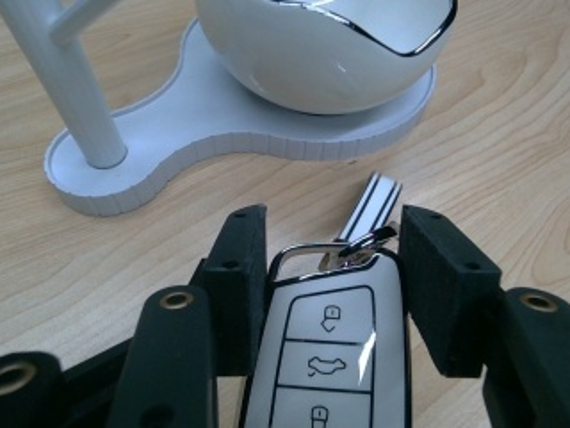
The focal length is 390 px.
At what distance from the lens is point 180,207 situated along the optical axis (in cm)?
20.1

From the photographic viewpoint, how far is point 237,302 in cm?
7.5

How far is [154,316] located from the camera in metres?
0.065

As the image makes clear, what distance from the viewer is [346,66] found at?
16.1 cm

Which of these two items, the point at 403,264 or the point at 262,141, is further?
the point at 262,141

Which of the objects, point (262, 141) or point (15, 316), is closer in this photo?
point (15, 316)

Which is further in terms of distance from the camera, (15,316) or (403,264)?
(15,316)

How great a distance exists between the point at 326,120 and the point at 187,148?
0.262ft

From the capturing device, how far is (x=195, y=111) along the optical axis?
0.220 metres

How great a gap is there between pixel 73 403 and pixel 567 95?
332 mm

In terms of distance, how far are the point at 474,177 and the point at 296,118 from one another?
0.109m

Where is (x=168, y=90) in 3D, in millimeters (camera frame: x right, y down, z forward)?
(-69, -73, 229)

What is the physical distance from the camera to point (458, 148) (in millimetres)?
234

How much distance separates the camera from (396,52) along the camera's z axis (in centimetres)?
16.3

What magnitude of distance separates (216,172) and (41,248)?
3.61 inches

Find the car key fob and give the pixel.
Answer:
[328,355]

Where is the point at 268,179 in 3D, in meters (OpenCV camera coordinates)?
(-0.009, -0.019, 0.214)

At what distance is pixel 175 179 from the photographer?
0.691ft

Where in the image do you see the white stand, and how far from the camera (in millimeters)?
(212, 125), 214 millimeters
